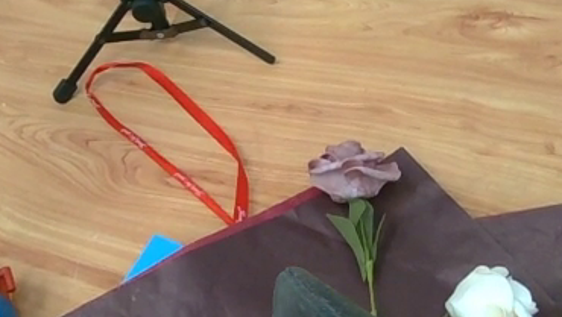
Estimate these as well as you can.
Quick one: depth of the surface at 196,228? about 46 cm
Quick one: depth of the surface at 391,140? about 48 cm
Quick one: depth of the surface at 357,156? about 43 cm
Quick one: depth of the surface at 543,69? about 50 cm
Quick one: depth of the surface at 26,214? about 49 cm
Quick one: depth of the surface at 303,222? about 44 cm
